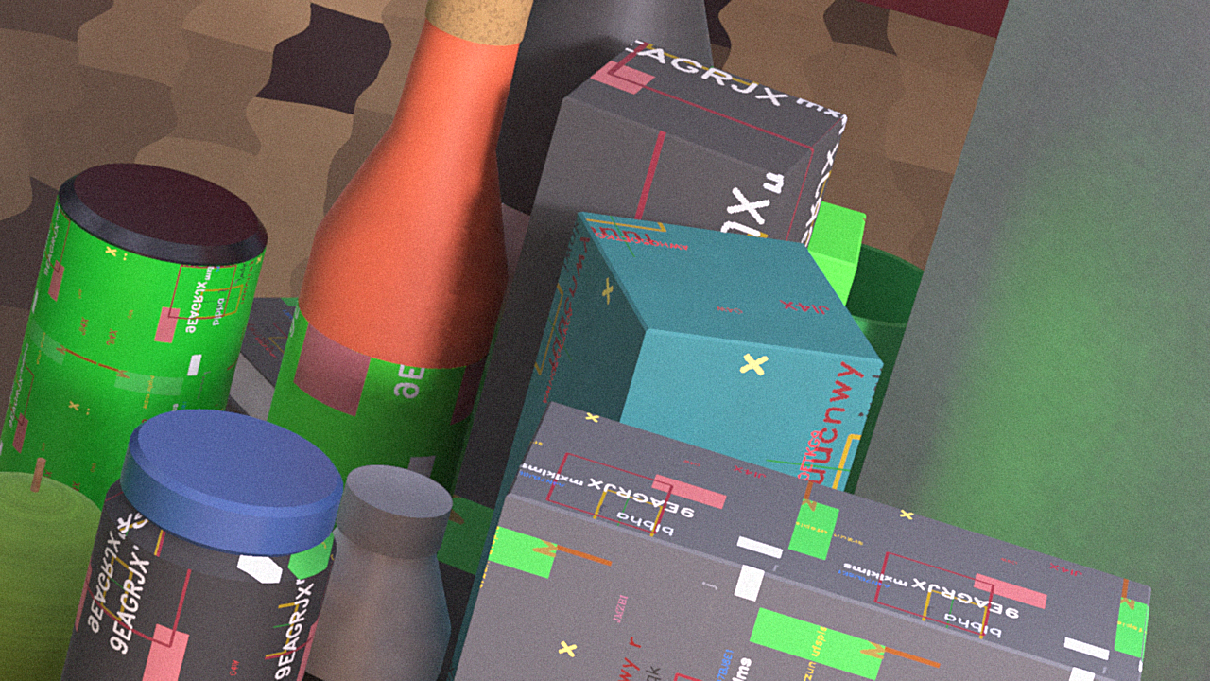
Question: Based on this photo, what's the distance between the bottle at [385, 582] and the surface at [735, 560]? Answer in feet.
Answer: Approximately 0.5 feet

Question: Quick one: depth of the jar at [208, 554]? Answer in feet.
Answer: Approximately 4.1 feet

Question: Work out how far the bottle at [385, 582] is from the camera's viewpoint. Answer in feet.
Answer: Approximately 4.3 feet

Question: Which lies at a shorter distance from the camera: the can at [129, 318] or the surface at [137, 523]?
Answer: The surface at [137, 523]

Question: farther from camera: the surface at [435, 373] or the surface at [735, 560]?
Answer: The surface at [435, 373]

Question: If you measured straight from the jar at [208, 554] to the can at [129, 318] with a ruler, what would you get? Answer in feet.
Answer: Approximately 0.7 feet

